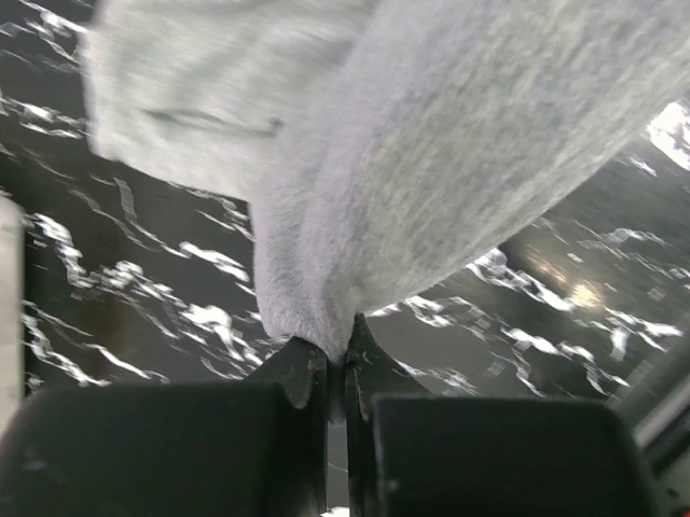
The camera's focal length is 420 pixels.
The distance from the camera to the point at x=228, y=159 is 27.2 centimeters.
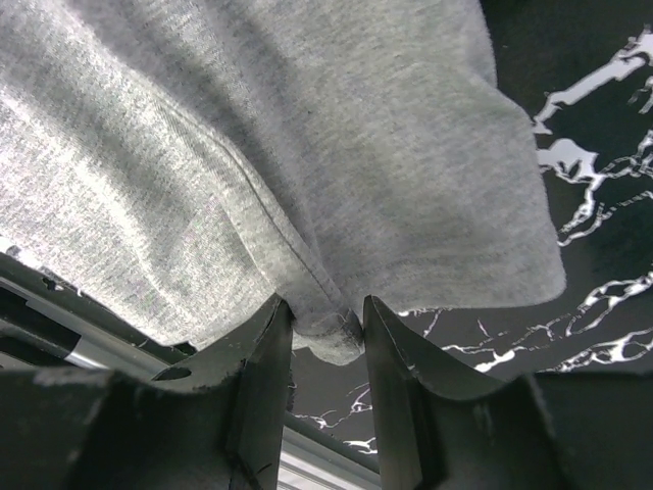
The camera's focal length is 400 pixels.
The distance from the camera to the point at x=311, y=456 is 31.7 centimeters.
